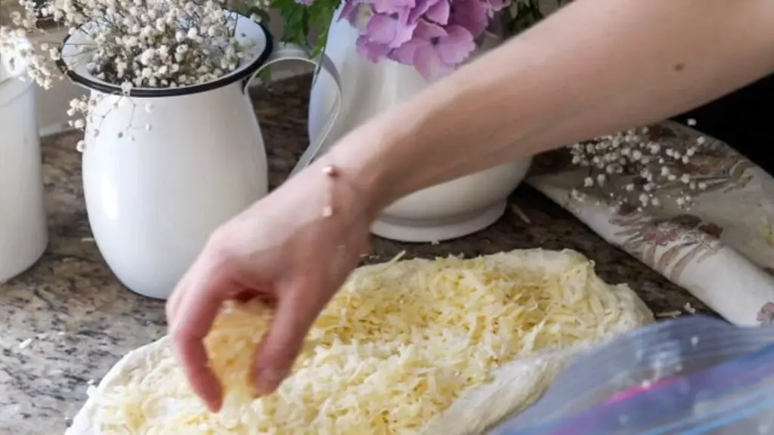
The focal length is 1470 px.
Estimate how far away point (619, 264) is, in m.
1.08
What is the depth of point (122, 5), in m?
0.96
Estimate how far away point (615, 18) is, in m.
0.81
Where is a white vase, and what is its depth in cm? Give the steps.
Position in the image: (171, 165)
Endpoints: (111, 267), (255, 23)
Size in the image = √((255 - 111)² + (267 - 23)²) = 283 px
True size ≈ 18.8 cm
Distance from the camera = focal length · true size / size in the image = 1470 · 18.8 / 283 = 97.7 cm
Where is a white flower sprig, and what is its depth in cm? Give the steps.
Position in the image: (637, 170)
Endpoints: (574, 164), (705, 183)
Size in the image = √((705 - 574)² + (183 - 164)²) = 132 px
True size ≈ 10.2 cm
Distance from the camera = focal length · true size / size in the image = 1470 · 10.2 / 132 = 113.6 cm
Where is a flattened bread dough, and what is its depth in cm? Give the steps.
Position in the image: (474, 402)
Endpoints: (78, 411), (650, 319)
Size in the image = √((650 - 78)² + (411 - 319)²) = 579 px
True size ≈ 35.7 cm
Distance from the camera = focal length · true size / size in the image = 1470 · 35.7 / 579 = 90.6 cm
